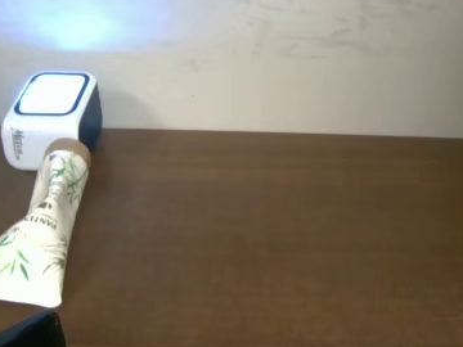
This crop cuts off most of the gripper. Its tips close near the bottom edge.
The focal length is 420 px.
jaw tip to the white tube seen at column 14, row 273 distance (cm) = 28.8
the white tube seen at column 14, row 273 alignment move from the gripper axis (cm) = left: 18.9, down: 12.0
